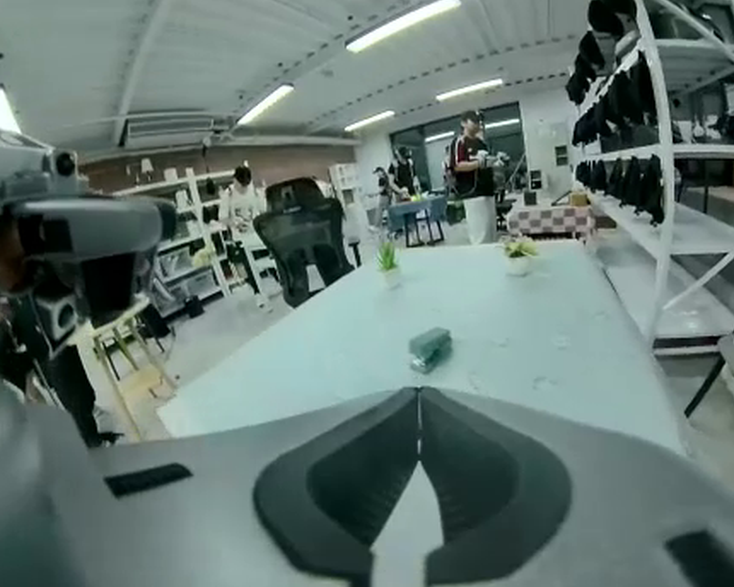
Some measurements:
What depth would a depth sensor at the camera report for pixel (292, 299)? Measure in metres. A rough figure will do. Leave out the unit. 1.7
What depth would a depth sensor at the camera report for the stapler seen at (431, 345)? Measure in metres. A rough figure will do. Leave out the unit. 0.3
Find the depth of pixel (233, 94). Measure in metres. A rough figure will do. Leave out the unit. 3.0
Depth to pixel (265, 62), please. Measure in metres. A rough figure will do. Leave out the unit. 2.4
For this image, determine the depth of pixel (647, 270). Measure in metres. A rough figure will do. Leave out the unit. 1.2
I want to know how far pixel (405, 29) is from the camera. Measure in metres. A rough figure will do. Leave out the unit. 2.2
